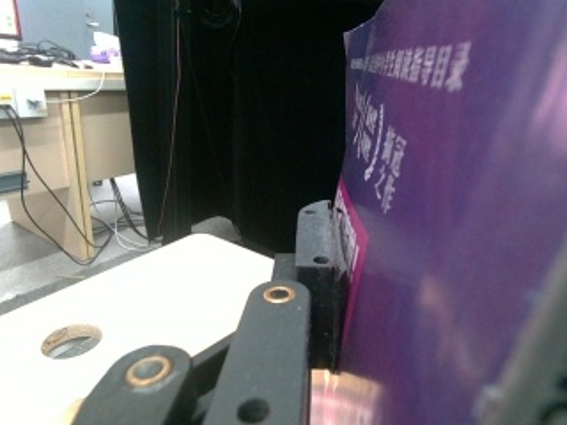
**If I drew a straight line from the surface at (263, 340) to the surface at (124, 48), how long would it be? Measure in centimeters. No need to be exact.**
Just about 140 cm.

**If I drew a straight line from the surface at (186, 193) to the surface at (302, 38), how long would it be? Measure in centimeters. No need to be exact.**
Just about 71 cm.

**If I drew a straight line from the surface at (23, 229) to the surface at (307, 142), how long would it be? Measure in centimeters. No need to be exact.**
Just about 135 cm.

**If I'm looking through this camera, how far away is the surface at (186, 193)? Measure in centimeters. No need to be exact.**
Depth: 150 cm.

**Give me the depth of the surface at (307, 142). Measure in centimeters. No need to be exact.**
Estimated at 137 cm.

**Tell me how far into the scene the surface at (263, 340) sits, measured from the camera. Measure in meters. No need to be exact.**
Estimated at 0.06 m.

